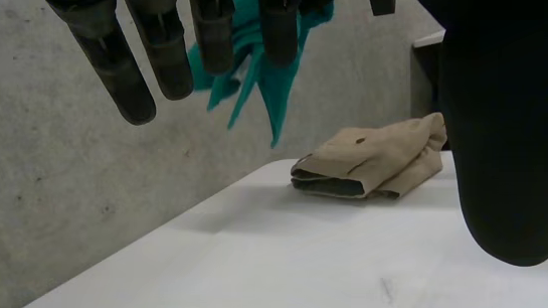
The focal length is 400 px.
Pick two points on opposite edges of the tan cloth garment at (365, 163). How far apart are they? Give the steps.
Real size: about 25.4 cm
Edges: (292, 176), (438, 151)
Size in pixels = sqrt((438 - 292)^2 + (176 - 151)^2) = 148 px
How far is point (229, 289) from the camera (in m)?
0.481
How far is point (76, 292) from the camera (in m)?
0.594
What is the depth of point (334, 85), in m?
1.215
